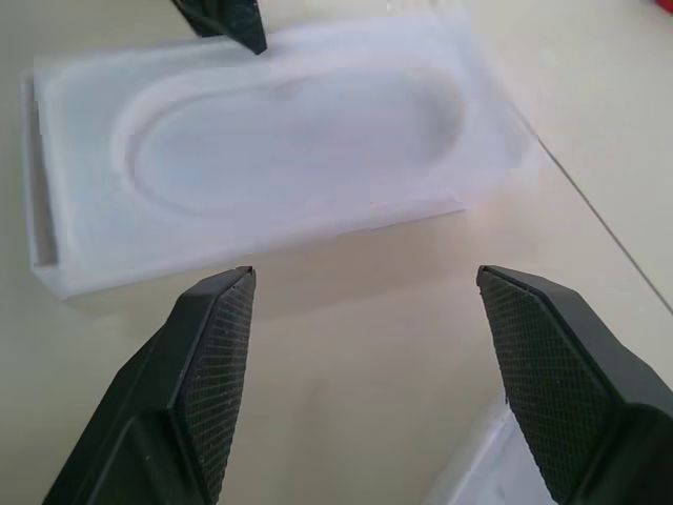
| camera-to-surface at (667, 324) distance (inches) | 7.5 |
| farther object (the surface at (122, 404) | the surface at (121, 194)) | surface at (121, 194) |
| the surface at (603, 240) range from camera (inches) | 8.4 |
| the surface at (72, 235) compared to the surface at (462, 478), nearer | surface at (462, 478) |
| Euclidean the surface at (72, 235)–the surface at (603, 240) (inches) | 9.6 |
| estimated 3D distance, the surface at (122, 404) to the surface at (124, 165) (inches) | 5.3 |
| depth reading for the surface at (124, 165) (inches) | 6.6 |
